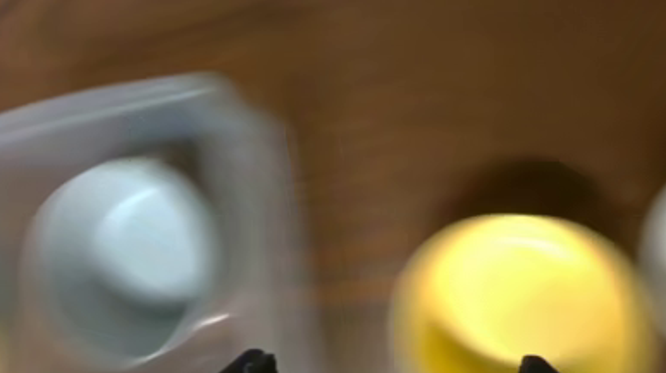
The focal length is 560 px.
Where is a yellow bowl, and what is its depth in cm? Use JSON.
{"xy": [518, 284], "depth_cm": 32.6}
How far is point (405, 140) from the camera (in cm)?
34.2
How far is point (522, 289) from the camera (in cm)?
32.6
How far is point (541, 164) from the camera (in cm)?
32.5
